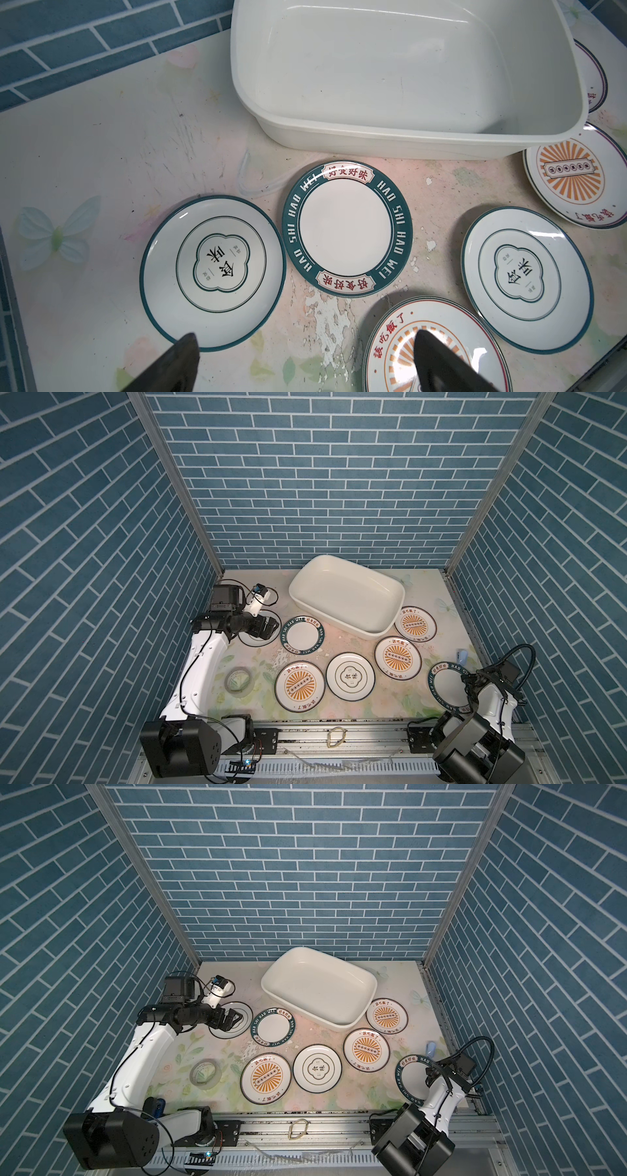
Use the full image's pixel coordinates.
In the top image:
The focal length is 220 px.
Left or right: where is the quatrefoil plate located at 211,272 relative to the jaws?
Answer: left
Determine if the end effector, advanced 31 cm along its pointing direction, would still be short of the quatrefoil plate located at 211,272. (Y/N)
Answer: N
